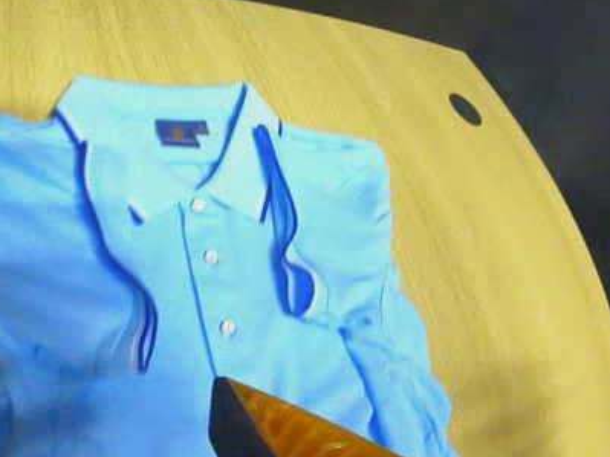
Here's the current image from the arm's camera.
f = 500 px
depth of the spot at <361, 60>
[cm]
About 52.3 centimeters
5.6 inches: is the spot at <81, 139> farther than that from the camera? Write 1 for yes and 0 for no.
1
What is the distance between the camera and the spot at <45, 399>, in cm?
About 19.6 centimeters
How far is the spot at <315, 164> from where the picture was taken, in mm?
About 372 millimeters
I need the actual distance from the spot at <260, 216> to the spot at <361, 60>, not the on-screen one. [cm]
About 29.9 centimeters
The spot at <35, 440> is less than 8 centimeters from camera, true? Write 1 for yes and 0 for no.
0
